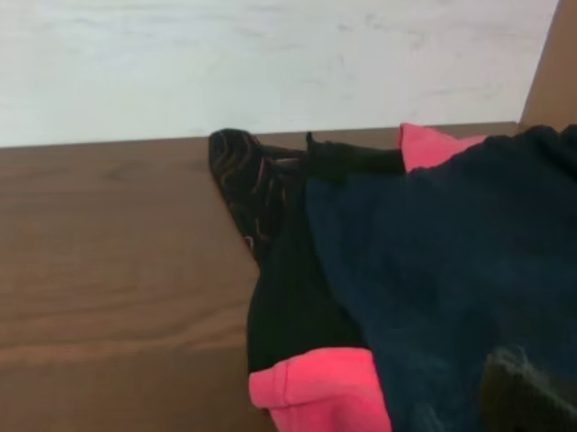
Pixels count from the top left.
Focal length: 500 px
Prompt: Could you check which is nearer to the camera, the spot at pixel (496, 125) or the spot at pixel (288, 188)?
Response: The spot at pixel (288, 188).

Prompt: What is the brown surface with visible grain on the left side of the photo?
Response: It is a wooden or wood-effect surface, such as a tabletop or floor.

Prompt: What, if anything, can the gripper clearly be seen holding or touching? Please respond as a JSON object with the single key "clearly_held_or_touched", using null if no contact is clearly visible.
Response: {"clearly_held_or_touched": null}

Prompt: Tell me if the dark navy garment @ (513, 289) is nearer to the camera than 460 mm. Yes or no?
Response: Yes.

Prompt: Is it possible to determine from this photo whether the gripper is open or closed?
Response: No, the gripper's jaws are not shown clearly enough to determine whether it is open or closed.

